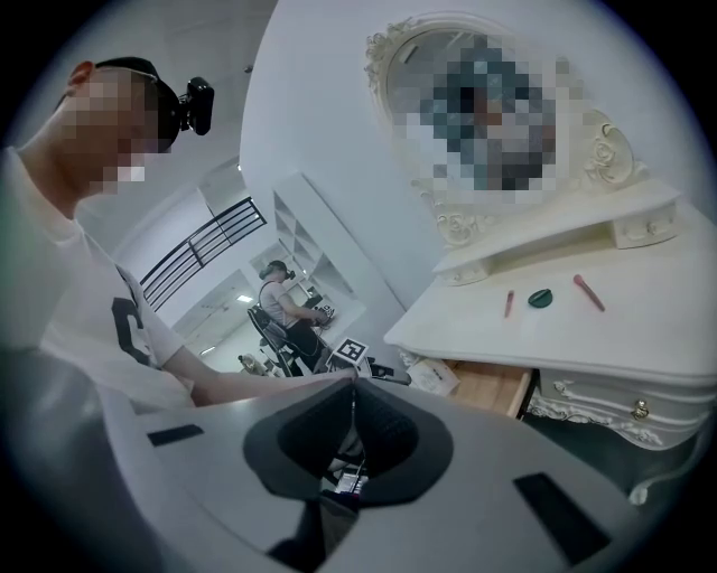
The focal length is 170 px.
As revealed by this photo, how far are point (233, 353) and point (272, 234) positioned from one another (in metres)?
2.973

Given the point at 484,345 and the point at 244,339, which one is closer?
the point at 484,345

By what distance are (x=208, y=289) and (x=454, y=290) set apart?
359.4cm

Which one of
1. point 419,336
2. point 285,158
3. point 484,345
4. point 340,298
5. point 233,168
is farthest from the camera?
point 233,168

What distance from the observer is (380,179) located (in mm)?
714

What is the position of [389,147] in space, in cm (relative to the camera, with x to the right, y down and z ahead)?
(14.0, -59.8, 54.8)

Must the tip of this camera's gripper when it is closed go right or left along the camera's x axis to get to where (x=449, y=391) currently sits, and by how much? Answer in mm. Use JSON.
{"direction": "right", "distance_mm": 268}

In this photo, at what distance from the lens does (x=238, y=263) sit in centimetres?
272.3

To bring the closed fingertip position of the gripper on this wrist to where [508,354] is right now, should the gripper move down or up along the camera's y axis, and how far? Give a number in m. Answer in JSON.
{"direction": "down", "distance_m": 0.055}

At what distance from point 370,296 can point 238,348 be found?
3961mm

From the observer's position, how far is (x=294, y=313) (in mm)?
1496

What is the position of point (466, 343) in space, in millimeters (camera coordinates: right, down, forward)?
(254, 110, 334)

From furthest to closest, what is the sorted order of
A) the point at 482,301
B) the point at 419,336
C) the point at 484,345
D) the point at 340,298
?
the point at 340,298
the point at 419,336
the point at 482,301
the point at 484,345

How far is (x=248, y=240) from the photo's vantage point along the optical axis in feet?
9.275

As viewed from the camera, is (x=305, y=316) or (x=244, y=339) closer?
(x=305, y=316)

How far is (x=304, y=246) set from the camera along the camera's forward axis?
1.378 meters

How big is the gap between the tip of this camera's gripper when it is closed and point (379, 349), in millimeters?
1191

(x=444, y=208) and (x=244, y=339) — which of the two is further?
(x=244, y=339)

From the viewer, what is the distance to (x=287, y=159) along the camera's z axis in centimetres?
114.2

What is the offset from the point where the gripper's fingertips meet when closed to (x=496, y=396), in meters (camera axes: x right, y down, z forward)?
(0.336, 0.184, 0.178)

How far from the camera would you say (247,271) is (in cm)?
276.6

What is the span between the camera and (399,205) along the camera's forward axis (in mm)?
741

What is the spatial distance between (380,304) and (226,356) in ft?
13.902

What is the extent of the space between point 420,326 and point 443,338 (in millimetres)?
127

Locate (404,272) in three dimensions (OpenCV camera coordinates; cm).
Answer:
(31.9, -13.9, 104.0)

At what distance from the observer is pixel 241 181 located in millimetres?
3028

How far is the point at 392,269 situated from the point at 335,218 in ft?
1.842
